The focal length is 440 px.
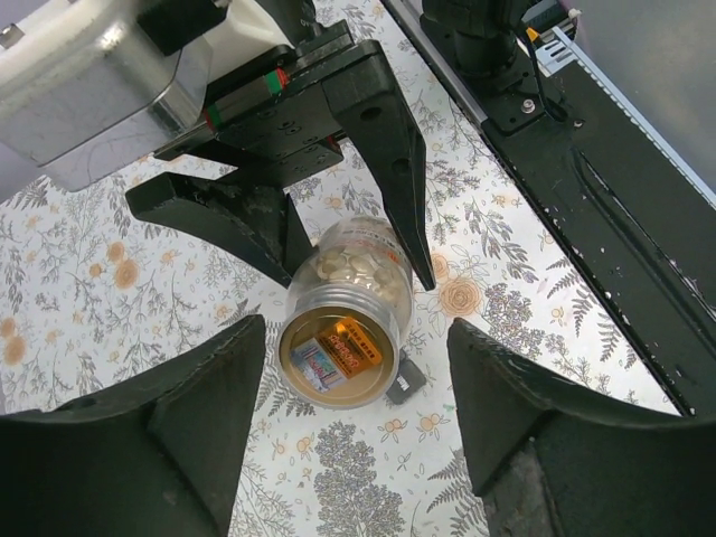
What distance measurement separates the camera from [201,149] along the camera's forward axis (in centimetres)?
17.3

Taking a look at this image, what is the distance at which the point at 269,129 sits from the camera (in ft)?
0.51

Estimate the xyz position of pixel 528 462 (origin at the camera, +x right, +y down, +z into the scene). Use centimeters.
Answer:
(3.1, 3.5, 7.9)

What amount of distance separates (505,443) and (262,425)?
42.2 centimetres

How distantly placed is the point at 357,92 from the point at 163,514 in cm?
11.6

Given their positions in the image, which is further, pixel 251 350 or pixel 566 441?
pixel 251 350

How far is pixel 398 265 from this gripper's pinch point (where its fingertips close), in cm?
3.8

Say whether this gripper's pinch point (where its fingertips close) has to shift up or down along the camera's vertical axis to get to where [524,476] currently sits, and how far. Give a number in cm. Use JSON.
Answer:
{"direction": "down", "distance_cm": 1.9}

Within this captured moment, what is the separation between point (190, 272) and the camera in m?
0.55

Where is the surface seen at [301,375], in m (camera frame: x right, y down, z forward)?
(-0.019, 0.034, 0.143)

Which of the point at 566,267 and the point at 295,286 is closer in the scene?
the point at 295,286

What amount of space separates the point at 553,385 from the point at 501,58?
46.5 centimetres

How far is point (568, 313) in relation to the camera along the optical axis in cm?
40.8

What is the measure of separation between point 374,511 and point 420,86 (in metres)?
0.47

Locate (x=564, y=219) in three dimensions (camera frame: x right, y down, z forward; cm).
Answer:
(20.2, -5.2, 42.8)

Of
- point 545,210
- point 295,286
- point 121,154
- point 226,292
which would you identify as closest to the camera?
point 121,154

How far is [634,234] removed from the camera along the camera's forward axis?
406mm

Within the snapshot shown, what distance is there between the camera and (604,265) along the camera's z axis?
1.337 feet

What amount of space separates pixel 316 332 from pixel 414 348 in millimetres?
317

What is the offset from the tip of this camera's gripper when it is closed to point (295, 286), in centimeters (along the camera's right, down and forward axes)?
(-2.3, -1.4, 2.0)

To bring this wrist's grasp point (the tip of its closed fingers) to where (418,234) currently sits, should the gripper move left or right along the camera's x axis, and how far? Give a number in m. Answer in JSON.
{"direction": "right", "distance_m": 0.028}

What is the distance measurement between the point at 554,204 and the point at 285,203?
311mm

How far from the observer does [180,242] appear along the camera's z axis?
1.853 feet

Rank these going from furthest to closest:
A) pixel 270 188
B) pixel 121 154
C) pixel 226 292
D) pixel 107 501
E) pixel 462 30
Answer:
pixel 226 292 > pixel 462 30 > pixel 270 188 > pixel 121 154 > pixel 107 501

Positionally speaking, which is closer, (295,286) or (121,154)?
(121,154)

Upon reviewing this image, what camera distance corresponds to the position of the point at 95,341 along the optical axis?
566 millimetres

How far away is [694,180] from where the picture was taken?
402mm
